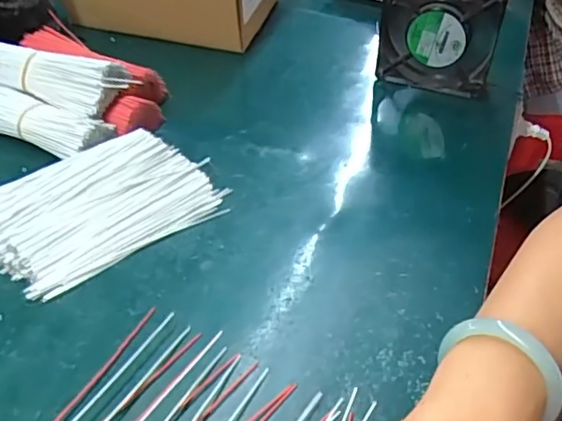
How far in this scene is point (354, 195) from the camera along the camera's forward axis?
0.454 m

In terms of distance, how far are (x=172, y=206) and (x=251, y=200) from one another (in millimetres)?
60

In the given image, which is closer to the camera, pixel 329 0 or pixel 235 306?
pixel 235 306

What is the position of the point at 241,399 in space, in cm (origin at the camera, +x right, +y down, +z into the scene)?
(-2.1, 10.9, 32.8)

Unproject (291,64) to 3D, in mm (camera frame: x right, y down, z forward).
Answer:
(13, -163, 616)

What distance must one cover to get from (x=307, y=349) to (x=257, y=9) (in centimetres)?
42.8

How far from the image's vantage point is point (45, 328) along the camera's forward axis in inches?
14.46

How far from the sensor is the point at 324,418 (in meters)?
0.318

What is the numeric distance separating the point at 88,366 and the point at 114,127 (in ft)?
0.718

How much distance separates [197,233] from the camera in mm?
428

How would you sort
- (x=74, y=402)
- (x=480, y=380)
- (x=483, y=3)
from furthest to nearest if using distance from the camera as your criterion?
1. (x=483, y=3)
2. (x=74, y=402)
3. (x=480, y=380)

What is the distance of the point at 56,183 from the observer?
0.434 meters

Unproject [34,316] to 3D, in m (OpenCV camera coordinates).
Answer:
(-0.153, 0.067, 0.374)

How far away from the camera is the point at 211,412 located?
0.324 m

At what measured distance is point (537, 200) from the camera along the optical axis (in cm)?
74.6

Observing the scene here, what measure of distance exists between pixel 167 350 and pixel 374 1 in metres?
0.584

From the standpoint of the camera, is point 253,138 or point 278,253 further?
point 253,138

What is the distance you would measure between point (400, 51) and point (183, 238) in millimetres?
314

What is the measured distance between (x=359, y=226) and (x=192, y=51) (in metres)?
0.316

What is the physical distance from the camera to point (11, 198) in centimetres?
42.6

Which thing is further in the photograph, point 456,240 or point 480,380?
point 456,240

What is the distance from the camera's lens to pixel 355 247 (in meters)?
0.412

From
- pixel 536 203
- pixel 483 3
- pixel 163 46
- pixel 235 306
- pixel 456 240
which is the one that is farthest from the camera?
pixel 536 203
